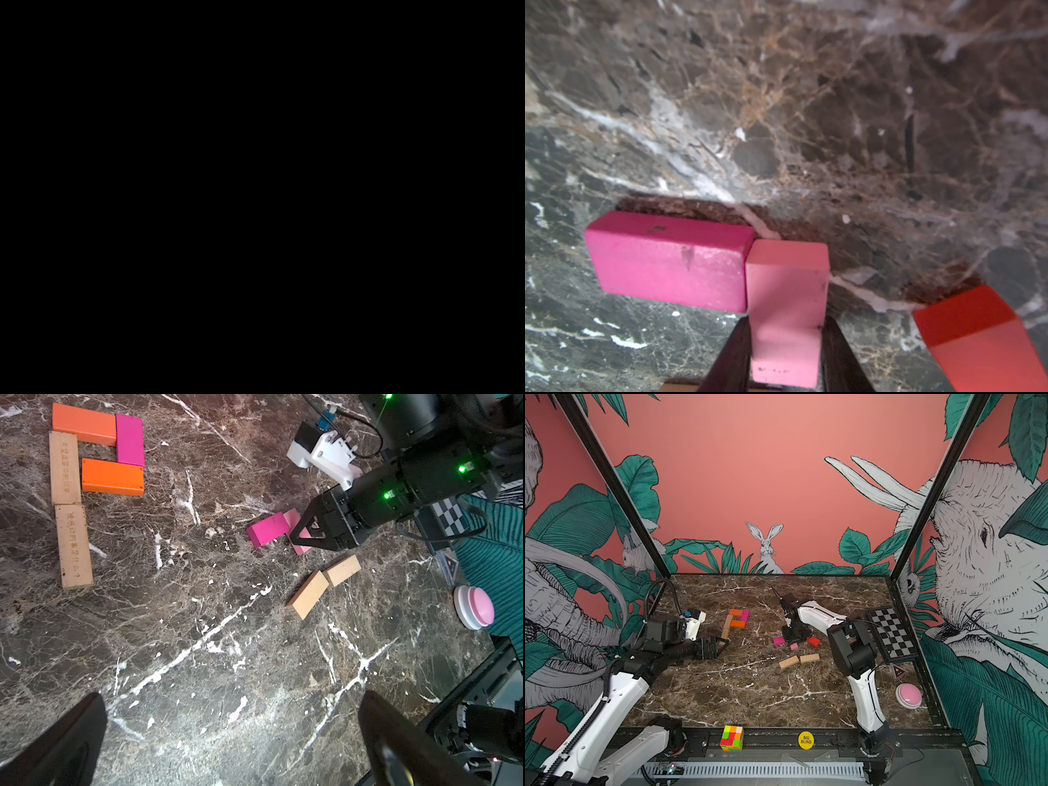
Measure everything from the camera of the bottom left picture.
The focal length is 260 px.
**What's the horizontal offset of the tan bricks at (64, 467) from the tool tip in this view? Use centimeters. Roughly is fine. Write numbers in words.**
Left sixteen centimetres.

**What's the forward offset of the tan bricks at (64, 467) from the fingertips along the tool axis? Use centimeters. Roughly is fine. Write numbers in words.**
Twenty centimetres.

